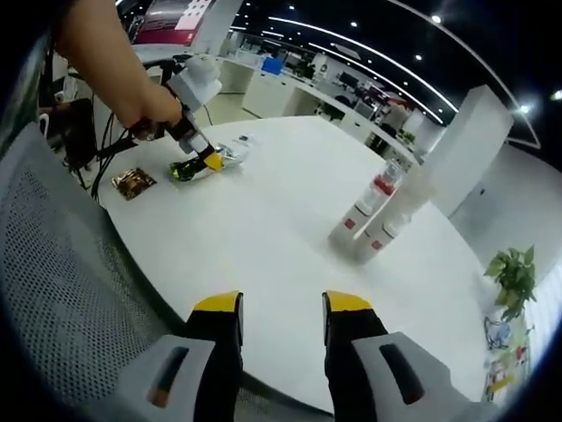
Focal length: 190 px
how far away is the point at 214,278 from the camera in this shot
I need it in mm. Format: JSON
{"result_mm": 203}
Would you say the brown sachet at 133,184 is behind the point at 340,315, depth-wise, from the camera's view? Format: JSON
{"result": true}
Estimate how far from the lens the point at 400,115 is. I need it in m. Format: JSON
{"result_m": 3.063}
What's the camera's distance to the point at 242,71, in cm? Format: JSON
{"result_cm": 293.7}
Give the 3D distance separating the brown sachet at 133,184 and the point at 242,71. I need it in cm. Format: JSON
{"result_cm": 383.0}
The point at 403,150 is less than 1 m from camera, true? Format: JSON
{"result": false}
